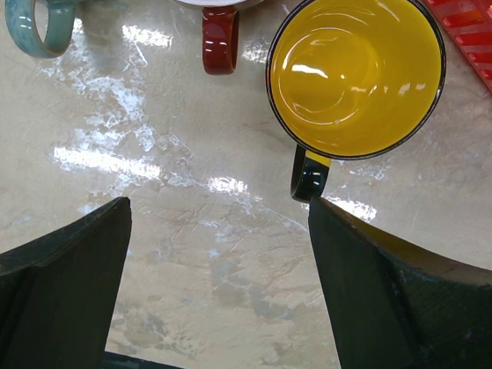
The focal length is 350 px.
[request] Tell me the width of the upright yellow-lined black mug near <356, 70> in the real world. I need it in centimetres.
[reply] Best guess: 9 cm.
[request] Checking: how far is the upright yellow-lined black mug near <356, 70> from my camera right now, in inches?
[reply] Around 10 in.
